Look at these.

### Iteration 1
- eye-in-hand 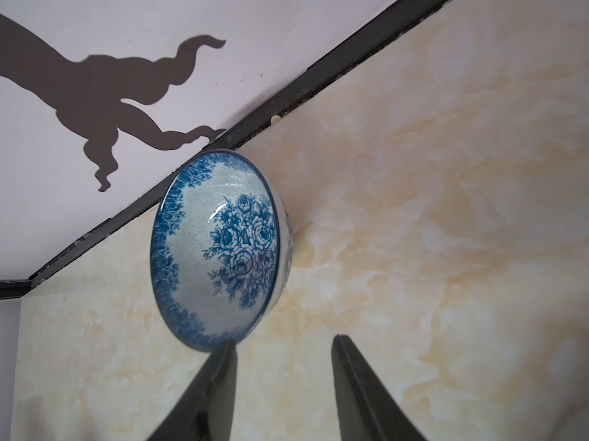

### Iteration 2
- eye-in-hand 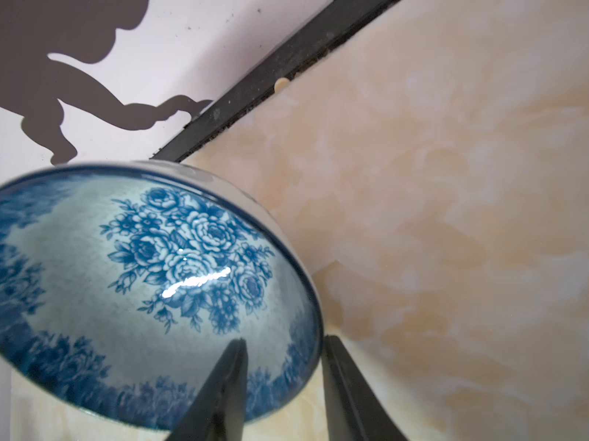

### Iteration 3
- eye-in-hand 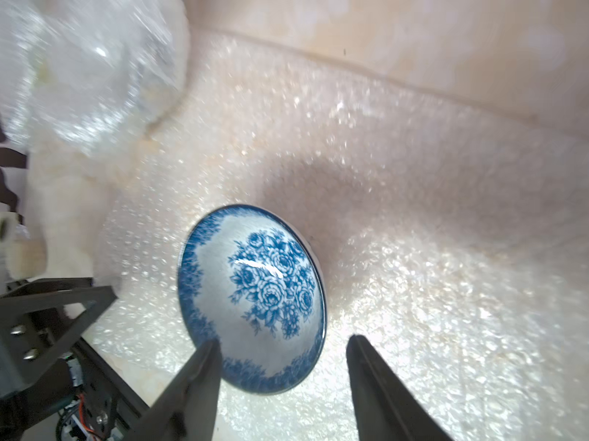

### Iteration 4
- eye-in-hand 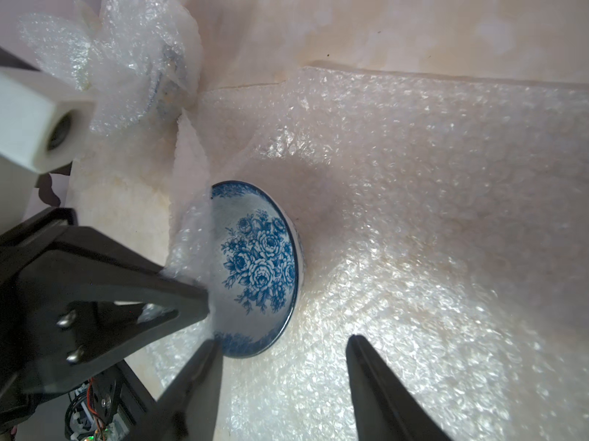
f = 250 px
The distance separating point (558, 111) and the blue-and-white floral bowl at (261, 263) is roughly 20.0 centimetres.
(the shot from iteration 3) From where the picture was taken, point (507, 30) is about 14.6 centimetres away.
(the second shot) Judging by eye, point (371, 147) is 10.1 centimetres from the camera.
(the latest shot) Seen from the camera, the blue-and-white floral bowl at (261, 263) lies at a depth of 19.6 centimetres.
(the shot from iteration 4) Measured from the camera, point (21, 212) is 11.7 centimetres away.
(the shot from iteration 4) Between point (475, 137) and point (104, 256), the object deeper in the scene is point (475, 137).
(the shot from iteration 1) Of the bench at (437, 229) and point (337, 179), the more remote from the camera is point (337, 179).
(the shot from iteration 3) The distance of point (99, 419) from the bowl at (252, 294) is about 32.3 centimetres.
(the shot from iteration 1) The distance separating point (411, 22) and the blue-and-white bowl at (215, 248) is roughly 20.6 centimetres.
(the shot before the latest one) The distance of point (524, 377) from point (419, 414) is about 13.9 centimetres.
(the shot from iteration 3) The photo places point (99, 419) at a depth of 32.7 centimetres.
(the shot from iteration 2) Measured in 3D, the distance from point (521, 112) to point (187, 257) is 13.1 centimetres.
